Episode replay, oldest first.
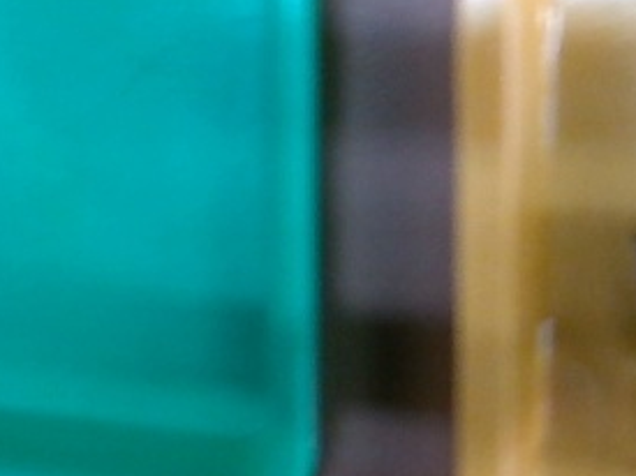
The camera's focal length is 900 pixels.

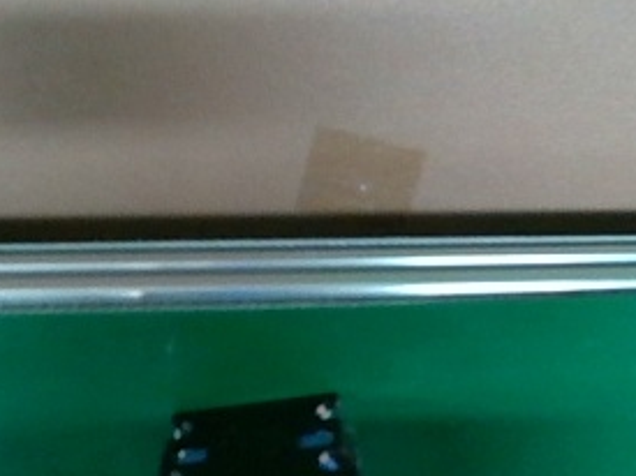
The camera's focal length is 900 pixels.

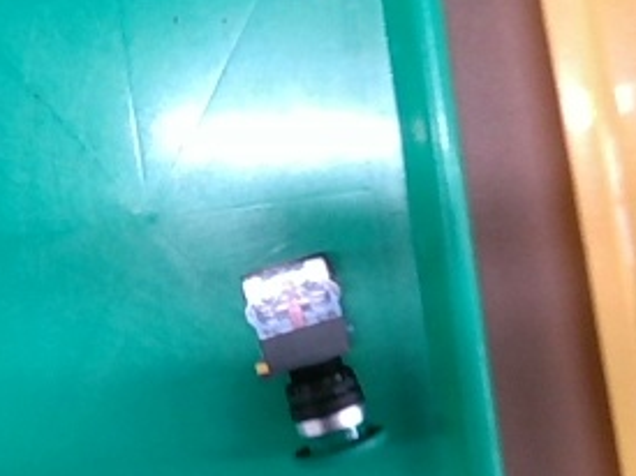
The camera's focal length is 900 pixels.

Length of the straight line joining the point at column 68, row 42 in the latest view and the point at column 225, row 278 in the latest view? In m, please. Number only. 0.116
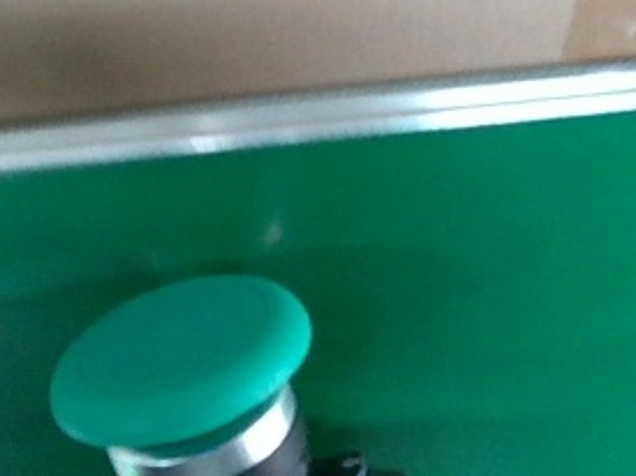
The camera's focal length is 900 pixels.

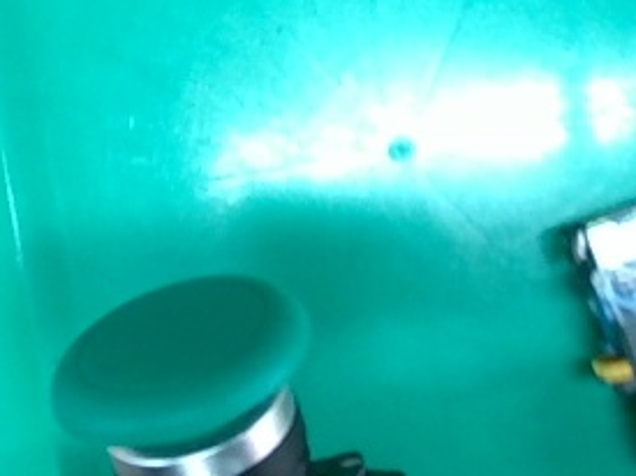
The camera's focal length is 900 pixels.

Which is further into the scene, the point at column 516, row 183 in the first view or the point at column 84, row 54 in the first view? point at column 84, row 54 in the first view
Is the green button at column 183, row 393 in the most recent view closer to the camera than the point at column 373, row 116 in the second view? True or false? true
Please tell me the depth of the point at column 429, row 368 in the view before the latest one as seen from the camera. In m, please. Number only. 0.171
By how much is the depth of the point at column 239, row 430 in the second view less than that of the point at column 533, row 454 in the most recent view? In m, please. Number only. 0.040
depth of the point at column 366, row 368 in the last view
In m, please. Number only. 0.241
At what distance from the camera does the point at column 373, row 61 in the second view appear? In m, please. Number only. 0.220
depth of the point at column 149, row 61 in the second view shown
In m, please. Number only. 0.217
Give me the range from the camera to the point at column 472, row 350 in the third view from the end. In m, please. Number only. 0.343
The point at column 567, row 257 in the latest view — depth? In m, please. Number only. 0.236
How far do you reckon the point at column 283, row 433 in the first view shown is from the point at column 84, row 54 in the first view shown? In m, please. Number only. 0.134
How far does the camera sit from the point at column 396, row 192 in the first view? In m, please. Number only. 0.269
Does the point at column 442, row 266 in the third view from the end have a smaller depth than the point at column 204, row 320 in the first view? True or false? false
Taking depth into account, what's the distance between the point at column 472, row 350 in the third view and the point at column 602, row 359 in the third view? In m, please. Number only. 0.059
